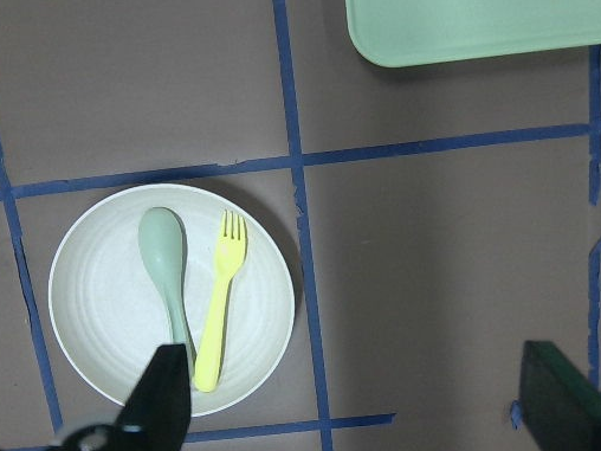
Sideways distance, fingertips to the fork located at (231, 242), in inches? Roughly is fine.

left: 3

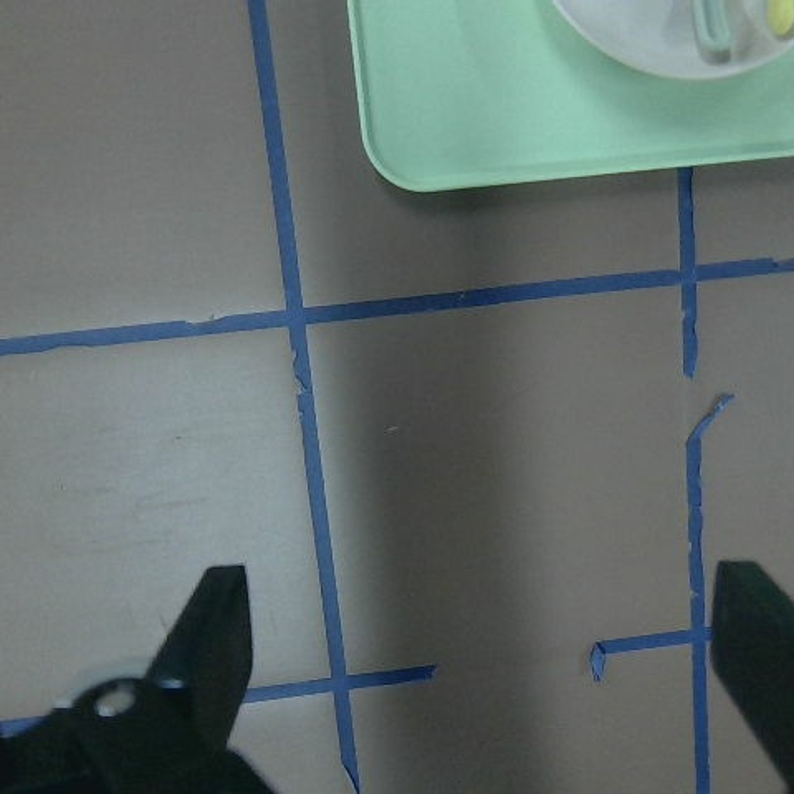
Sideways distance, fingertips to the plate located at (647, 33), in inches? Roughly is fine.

right: 4

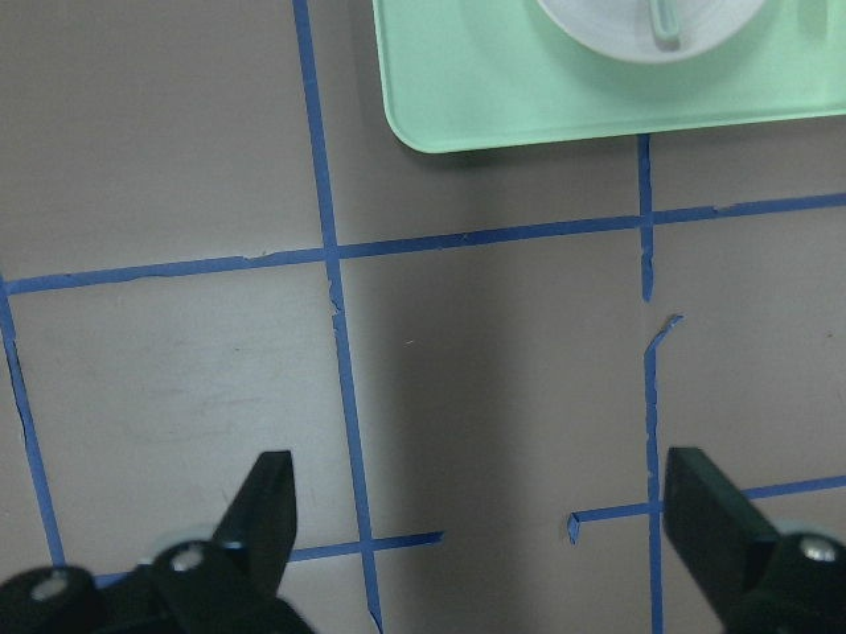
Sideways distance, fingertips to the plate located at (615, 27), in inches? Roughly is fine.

right: 4

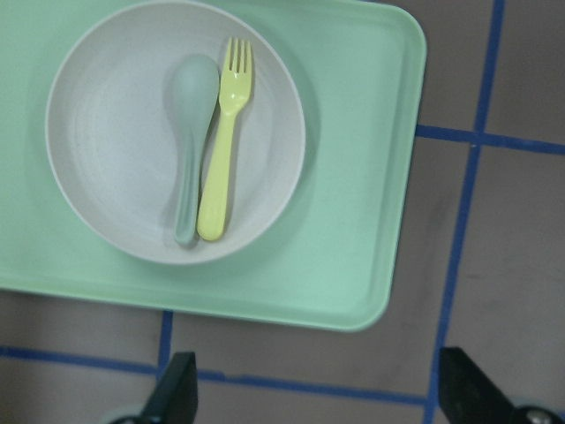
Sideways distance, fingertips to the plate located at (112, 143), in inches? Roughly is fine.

left: 6

